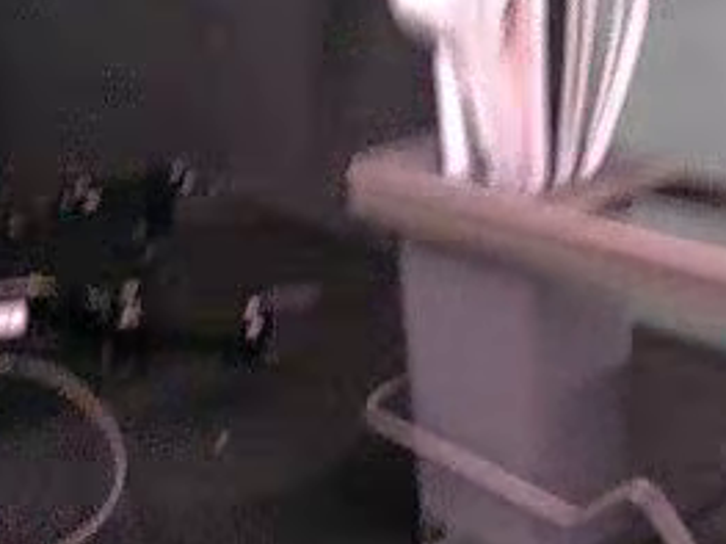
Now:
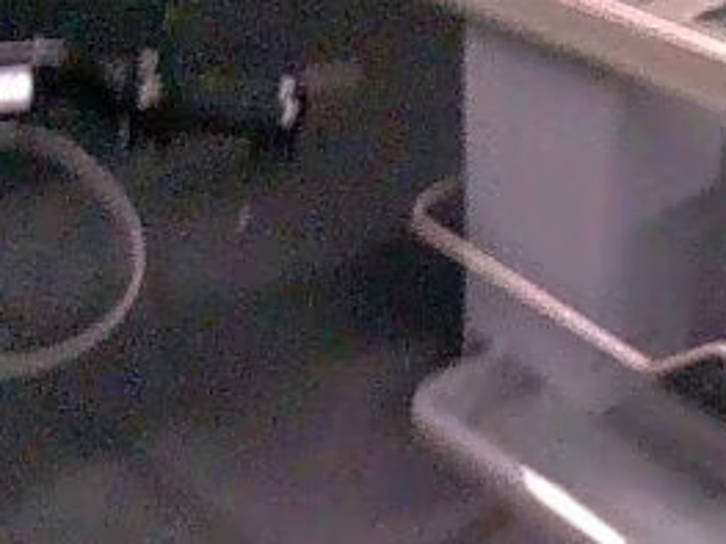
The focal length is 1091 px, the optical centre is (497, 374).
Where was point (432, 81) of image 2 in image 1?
[398, 307]
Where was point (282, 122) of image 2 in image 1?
[248, 336]
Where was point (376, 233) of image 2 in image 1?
[341, 445]
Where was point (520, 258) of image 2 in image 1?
[459, 432]
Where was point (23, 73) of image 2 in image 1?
[19, 304]
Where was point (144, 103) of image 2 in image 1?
[125, 324]
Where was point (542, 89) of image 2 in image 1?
[467, 283]
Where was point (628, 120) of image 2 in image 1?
[540, 302]
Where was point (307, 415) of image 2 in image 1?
out of view
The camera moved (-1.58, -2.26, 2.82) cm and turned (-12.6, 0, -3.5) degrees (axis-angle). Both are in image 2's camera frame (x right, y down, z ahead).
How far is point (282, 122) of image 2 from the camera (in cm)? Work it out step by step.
In image 1: (248, 336)
Lens distortion: small
Corrected for the turn = (248, 336) rotated by (12.6, 0, 3.5) degrees = (250, 74)
Disparity in y = 74 - 122 = -48 px
Pixels from centre = 74 - 374 = -300 px
Depth = (focal length * move down - pixels from centre * move ahead) / disparity = (1091 * (-2.26) - (-300) * 2.82) / (-48) = (-2465.66 - (-846)) / (-48) = -1619.66 / (-48) = 33.7 cm
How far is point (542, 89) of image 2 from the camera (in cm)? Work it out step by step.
In image 1: (467, 283)
Lens distortion: small
Corrected for the turn = (467, 283) rotated by (12.6, 0, 3.5) degrees = (479, 31)
Disparity in x = 479 - 542 = -63 px
Pixels from centre = 479 - 497 = -18 px
Depth = (focal length * move right - pixels from centre * move ahead) / disparity = (1091 * (-1.58) - (-18) * 2.82) / (-63) = (-1723.78 - (-50.76)) / (-63) = -1673.02 / (-63) = 26.6 cm
